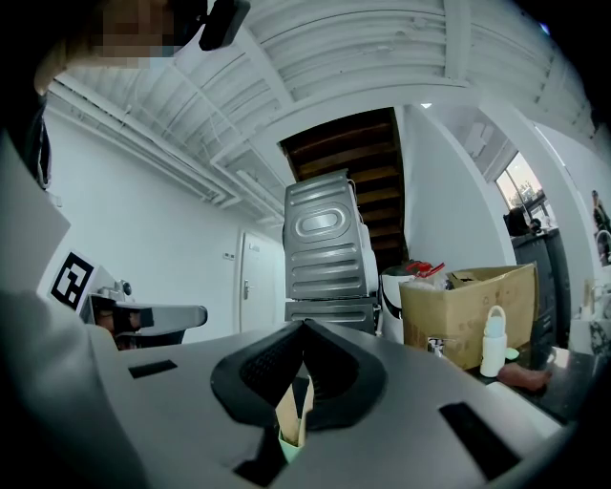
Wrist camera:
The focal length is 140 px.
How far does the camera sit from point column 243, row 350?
0.06 meters

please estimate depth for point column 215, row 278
1.83 meters

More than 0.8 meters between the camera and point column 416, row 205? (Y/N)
Y

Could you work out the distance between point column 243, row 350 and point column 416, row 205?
2.06 meters

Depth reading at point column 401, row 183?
1.46 meters

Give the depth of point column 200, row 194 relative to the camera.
1.64 meters

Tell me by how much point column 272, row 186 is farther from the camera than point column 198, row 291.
0.62 meters

